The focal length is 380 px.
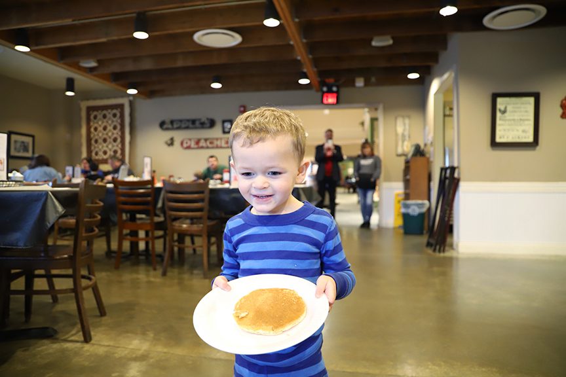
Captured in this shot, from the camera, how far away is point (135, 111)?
8086 millimetres

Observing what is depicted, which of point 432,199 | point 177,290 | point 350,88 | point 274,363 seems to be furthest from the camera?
point 350,88

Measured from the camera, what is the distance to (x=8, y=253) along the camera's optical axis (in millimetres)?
2131

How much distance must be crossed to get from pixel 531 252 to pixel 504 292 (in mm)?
1930

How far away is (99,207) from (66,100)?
710cm

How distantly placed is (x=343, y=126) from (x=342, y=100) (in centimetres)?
828

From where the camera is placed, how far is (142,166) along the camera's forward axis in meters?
8.09

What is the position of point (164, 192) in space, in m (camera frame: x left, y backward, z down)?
(1.15, -3.67, 0.03)

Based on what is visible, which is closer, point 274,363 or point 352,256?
point 274,363

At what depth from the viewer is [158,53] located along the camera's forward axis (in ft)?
18.3

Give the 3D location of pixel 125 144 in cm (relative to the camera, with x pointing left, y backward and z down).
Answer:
(332, -802, -93)

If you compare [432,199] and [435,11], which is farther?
[432,199]

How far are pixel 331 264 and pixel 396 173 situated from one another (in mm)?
6626

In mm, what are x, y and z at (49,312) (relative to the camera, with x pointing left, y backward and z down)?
(1533, -2500, 815)

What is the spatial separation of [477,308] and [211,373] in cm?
182

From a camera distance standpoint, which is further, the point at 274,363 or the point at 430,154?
the point at 430,154

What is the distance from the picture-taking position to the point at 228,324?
79 cm

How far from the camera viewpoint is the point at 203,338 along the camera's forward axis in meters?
0.71

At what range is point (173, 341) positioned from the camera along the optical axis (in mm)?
2045

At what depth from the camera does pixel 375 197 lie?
16234 mm

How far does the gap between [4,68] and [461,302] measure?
7920 millimetres

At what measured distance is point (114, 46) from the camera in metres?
5.43

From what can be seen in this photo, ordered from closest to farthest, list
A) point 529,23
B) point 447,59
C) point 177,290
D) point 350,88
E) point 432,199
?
point 177,290, point 529,23, point 447,59, point 432,199, point 350,88
